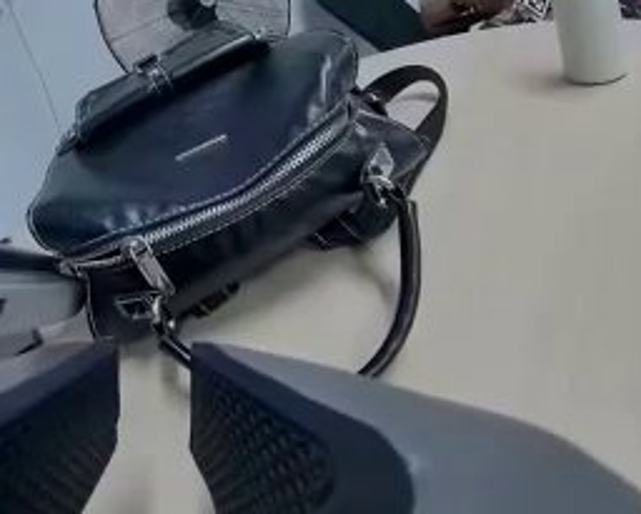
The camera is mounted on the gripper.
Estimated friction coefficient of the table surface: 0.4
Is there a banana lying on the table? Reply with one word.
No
the surface at (239,254) further from lens than the surface at (251,452)
Return a boolean.
True
Is the bag at pixel (229,161) more remote from the camera than the surface at (174,216)? Return a boolean.
True
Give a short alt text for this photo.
Black leather bag on a pale table
distance from the bag at pixel (229,161) to the surface at (98,512)?
It comes to 19.3 centimeters.
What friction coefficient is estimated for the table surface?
0.4
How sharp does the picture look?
It is somewhat soft and low in resolution.
